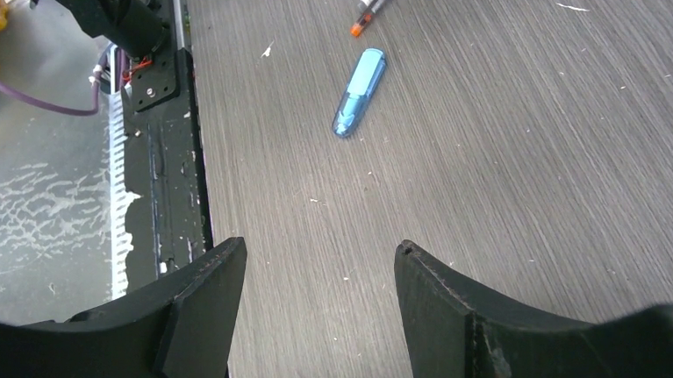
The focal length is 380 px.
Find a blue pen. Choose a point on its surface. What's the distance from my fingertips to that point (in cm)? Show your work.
Where the fingertips would meet: at (316, 248), depth ≈ 14.9 cm
Blue pen: at (371, 63), depth ≈ 35.4 cm
Ahead = object depth − fingertip depth = 35.4 − 14.9 = 20.5 cm
Right of the fingertips ≈ 4.7 cm
Down from the fingertips ≈ -14.7 cm
Distance = √(ahead² + right² + down²) = √(20.5² + 4.7² + (-14.7)²) = 25.7 cm
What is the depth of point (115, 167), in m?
0.465
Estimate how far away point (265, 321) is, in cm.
33.8
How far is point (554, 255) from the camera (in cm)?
26.8
